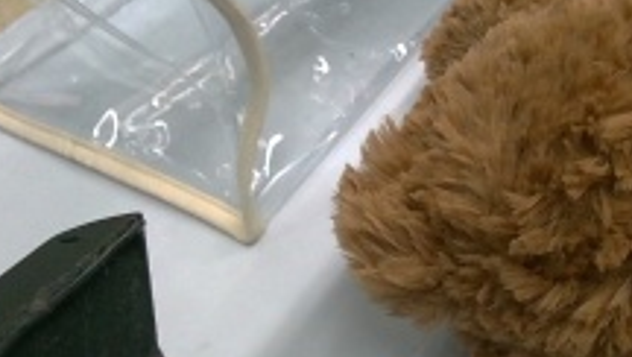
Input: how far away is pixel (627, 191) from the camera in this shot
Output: About 0.118 m
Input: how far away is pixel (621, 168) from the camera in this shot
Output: About 0.119 m
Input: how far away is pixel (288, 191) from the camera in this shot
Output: About 0.297 m
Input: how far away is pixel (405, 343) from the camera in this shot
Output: About 0.238 m
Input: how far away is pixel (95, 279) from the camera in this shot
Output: About 0.078 m
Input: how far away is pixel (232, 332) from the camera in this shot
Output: About 0.255 m
